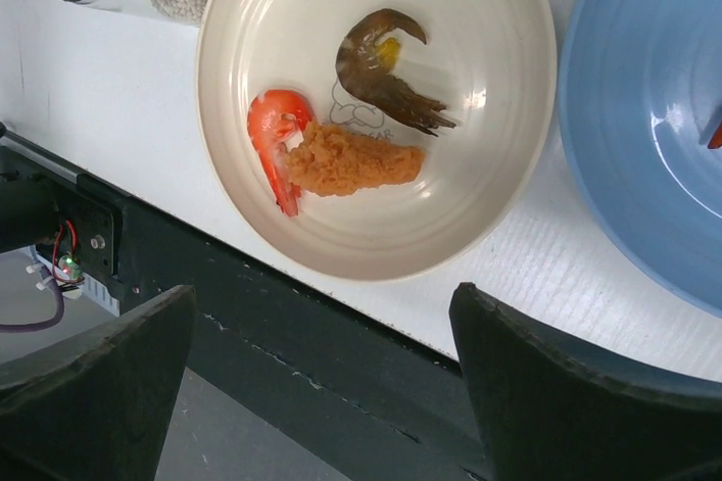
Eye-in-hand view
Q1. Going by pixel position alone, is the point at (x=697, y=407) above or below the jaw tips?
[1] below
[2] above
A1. [1]

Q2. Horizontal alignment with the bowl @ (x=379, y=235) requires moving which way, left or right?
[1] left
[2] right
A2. [2]

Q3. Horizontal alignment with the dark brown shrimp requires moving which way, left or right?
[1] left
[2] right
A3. [2]

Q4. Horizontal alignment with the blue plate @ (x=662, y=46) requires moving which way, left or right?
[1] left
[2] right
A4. [2]

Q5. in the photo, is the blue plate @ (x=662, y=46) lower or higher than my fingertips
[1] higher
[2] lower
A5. [1]

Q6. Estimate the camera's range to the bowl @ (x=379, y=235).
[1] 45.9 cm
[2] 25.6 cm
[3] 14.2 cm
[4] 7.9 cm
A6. [2]

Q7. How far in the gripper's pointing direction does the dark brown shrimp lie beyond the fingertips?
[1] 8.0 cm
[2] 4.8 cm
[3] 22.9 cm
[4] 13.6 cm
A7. [4]

